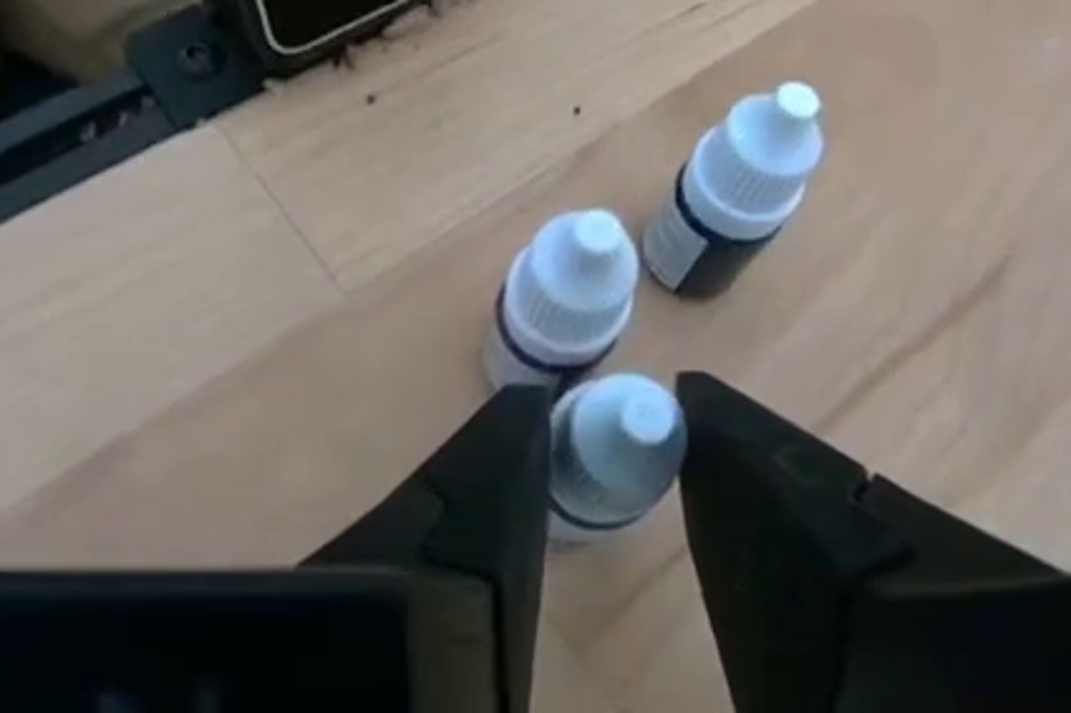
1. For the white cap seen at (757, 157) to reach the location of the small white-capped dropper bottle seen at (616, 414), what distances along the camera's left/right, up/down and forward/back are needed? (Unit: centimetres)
Left 2.2 centimetres, down 3.3 centimetres and back 2.0 centimetres
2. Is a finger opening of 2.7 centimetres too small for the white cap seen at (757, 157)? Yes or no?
No
